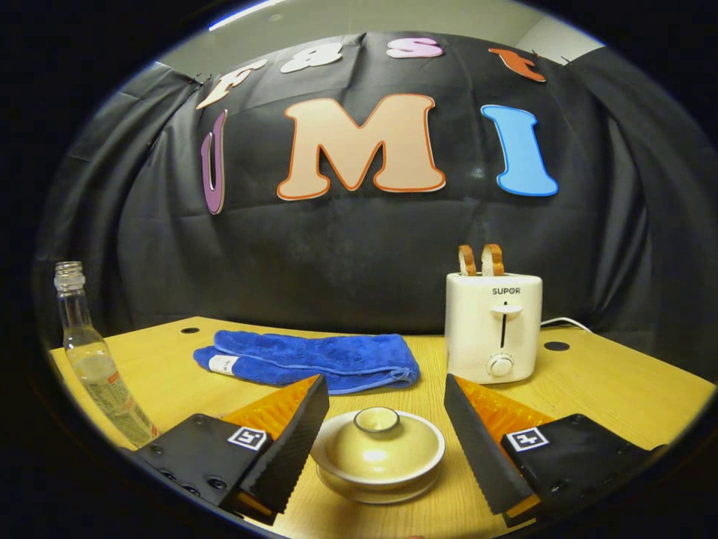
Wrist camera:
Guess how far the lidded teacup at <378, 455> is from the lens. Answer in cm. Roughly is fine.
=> About 10 cm
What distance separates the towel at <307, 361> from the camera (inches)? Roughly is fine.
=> About 14 in
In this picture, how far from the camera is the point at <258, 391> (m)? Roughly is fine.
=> About 0.29 m
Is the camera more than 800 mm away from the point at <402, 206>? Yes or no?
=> No
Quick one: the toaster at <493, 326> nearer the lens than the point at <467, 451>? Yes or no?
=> No
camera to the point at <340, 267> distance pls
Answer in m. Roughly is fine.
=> About 0.55 m
